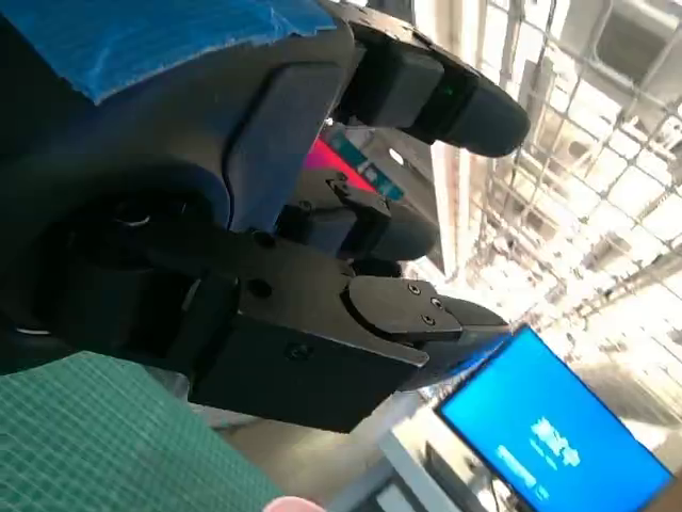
- how far apart the spot at pixel (524, 494) and the blue screen at (549, 432)
A rough figure will do. Write numbers in words.
- sixteen centimetres
- If I'm looking through this camera, how far away is the blue screen at (549, 432)? A rough figure will do. Write numbers in words.
- one hundred four centimetres
- Report the depth value at the spot at pixel (22, 480). A rough figure will do. Write numbers in words.
- twenty-five centimetres
- How far off is the spot at pixel (516, 427) from whoever took this picture? A rough figure will do. Write numbers in words.
- one hundred four centimetres
